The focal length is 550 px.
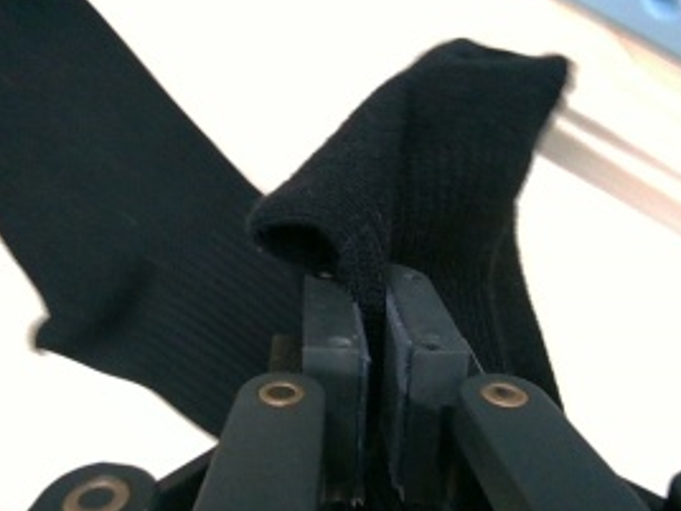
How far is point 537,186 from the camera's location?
0.17 metres

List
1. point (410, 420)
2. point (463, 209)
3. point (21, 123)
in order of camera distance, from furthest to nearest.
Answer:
point (21, 123) → point (463, 209) → point (410, 420)

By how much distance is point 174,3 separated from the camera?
7.51 inches

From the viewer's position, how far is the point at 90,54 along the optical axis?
190mm

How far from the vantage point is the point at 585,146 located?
0.17 meters

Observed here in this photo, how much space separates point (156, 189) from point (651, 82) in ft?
0.51

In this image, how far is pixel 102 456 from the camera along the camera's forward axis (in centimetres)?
17.7

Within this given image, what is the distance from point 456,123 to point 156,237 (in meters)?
0.10

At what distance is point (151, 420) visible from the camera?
0.18 meters

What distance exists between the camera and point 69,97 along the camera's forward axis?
188mm

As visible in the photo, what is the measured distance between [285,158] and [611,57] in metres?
0.10

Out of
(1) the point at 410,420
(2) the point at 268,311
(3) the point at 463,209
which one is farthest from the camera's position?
(2) the point at 268,311

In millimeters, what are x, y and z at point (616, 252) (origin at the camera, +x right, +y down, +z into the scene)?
(81, -1, 166)

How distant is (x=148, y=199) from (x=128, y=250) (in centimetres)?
1.8

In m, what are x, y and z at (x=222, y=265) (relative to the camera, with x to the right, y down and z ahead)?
(-0.037, 0.003, 0.172)

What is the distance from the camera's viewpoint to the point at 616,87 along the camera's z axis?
17.1 centimetres

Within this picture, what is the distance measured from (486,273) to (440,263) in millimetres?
15

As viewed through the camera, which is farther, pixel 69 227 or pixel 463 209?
pixel 69 227

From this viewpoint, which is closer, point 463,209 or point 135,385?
point 463,209

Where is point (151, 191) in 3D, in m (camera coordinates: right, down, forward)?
(-0.062, -0.021, 0.179)

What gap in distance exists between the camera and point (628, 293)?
165mm

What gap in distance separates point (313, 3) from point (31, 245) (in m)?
0.12
